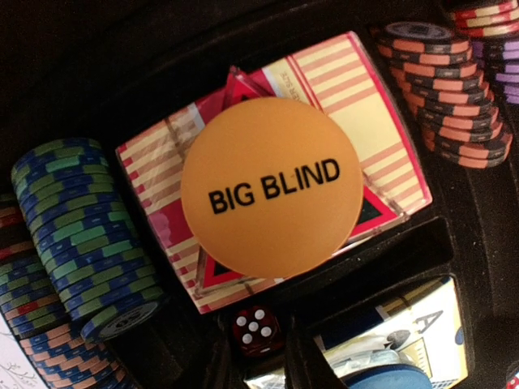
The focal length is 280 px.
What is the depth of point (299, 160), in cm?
6.9
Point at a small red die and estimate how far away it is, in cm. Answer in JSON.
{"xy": [256, 331], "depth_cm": 8.8}
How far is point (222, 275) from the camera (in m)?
0.08
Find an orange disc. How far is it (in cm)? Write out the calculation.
Position in the image: (272, 184)
Edges: (207, 252), (335, 124)
Size in pixels = sqrt((335 - 207)^2 + (252 - 124)^2) = 181 px
Actual size ≈ 4.7 cm
Distance from the camera = focal length * actual size / size in pixels = 280 * 4.7 / 181 = 7.3 cm
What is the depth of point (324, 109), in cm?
8.2
